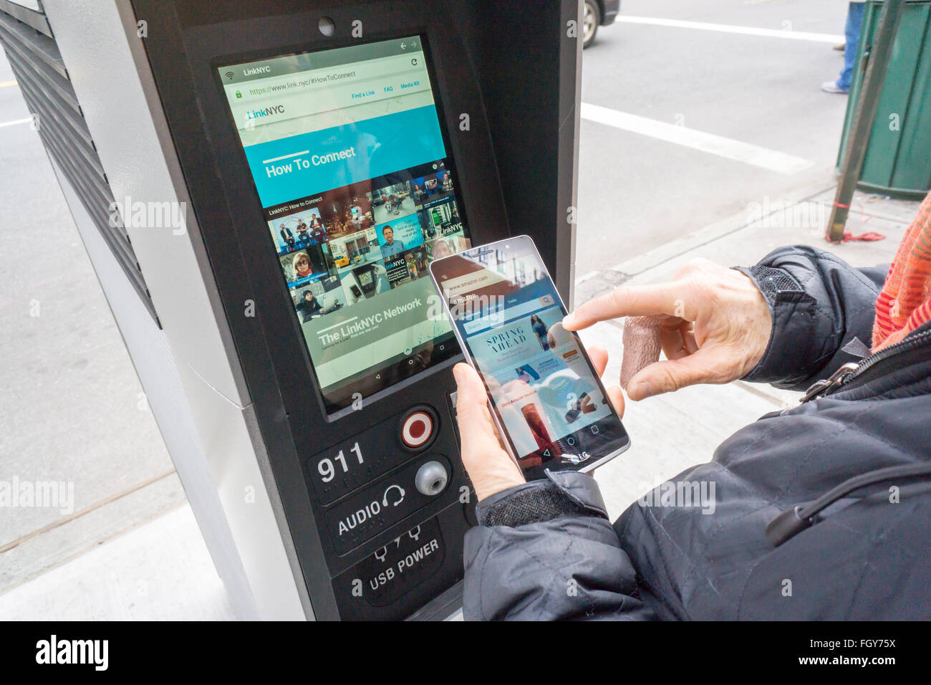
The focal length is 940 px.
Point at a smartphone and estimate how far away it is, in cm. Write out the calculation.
Position in the image: (529, 359)
Edge pixels: (471, 248), (586, 471)
Span in the image = √((586 - 471)² + (471 - 248)²) = 251 px
Actual span ≈ 16.0 cm
Depth = focal length × actual span / span in the image = 940 × 16.0 / 251 = 59.9 cm
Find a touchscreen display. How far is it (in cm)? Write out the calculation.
Position in the image: (353, 203)
Edge pixels: (325, 52), (387, 387)
Span in the image = √((387 - 325)² + (387 - 52)²) = 341 px
Actual span ≈ 20.4 cm
Depth = focal length × actual span / span in the image = 940 × 20.4 / 341 = 56.2 cm
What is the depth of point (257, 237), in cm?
52.3
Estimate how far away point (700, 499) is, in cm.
47.5
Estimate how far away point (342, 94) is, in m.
0.544
